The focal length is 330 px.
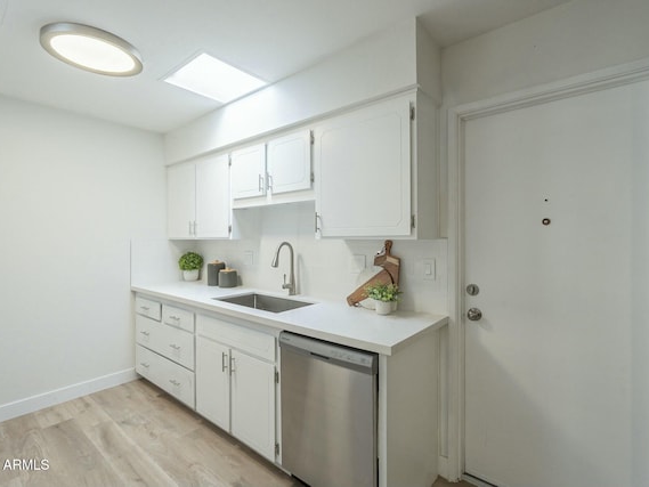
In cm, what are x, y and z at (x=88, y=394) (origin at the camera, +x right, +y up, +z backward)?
(-203, -130, -289)

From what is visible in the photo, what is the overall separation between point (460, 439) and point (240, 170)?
232 cm

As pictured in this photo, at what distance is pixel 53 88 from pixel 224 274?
5.95 feet

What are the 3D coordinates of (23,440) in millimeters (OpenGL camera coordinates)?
(-2005, -1316, -2245)

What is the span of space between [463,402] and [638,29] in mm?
1906

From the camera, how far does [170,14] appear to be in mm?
1611

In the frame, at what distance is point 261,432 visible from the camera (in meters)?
1.91

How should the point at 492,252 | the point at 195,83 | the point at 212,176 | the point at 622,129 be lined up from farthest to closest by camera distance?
1. the point at 212,176
2. the point at 195,83
3. the point at 492,252
4. the point at 622,129

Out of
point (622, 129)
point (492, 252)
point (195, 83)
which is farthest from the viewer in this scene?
point (195, 83)

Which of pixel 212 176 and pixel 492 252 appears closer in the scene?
pixel 492 252

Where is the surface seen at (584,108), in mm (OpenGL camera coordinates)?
(1198, 619, -1489)

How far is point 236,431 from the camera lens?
207cm

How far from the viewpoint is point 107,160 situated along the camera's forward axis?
3.05m

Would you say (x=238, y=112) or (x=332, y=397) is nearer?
(x=332, y=397)

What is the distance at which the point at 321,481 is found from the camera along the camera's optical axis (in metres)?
1.61

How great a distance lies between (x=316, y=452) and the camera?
163 cm

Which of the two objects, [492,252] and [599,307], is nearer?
[599,307]

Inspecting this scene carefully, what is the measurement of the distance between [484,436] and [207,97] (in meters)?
2.89

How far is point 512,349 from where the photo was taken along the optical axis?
1.69 m

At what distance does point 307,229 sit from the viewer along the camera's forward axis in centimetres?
251

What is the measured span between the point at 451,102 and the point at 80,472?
2.97 metres

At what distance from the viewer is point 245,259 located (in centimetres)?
304

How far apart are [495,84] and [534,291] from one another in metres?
1.07
